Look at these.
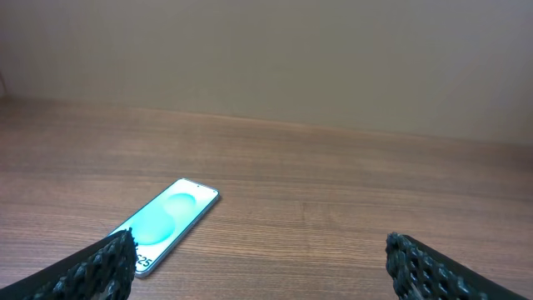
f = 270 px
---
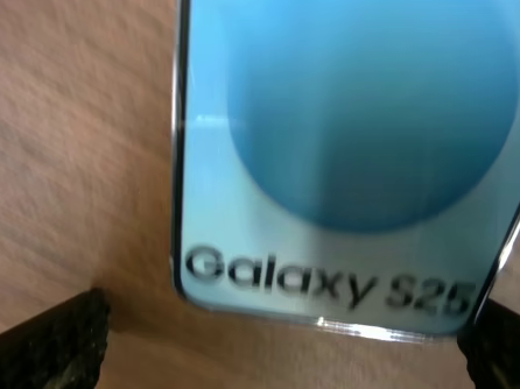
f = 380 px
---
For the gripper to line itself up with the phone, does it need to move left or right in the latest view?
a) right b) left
a)
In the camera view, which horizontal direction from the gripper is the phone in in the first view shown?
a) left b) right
a)
